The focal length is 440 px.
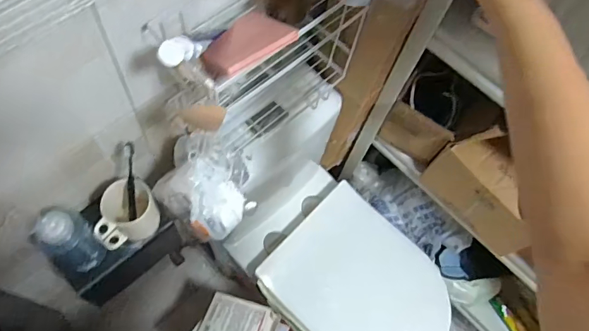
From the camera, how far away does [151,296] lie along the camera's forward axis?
134.6 centimetres

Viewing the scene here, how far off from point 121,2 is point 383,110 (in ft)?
2.070

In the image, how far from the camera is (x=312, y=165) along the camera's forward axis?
3.798 ft

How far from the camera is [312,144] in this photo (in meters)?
1.143

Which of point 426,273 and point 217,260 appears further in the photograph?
point 217,260

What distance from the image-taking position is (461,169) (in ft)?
2.977

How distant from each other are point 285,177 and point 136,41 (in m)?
0.601

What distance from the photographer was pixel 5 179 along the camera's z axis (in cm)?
62.0

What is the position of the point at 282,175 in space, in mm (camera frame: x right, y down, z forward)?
(-31, 24, 1121)

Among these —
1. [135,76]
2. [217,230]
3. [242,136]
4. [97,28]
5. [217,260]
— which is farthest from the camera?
[217,260]

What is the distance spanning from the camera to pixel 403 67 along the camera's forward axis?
85.9 cm

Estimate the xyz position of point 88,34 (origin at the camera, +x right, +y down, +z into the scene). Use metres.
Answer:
(-0.260, -0.165, 0.535)

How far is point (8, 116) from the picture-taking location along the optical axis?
558mm

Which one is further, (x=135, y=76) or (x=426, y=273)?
(x=426, y=273)

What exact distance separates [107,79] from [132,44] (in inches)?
2.57

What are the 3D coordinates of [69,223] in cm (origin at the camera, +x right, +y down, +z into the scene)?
(-34.5, 9.0, 66.0)

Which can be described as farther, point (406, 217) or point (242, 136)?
point (406, 217)

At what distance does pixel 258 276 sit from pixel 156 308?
483 mm

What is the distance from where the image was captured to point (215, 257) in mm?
1421

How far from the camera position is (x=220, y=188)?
716 mm

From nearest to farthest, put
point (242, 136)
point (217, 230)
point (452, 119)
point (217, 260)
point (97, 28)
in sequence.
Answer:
point (97, 28)
point (217, 230)
point (242, 136)
point (452, 119)
point (217, 260)

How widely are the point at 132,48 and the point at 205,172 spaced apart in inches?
8.71

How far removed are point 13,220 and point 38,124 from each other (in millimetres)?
178
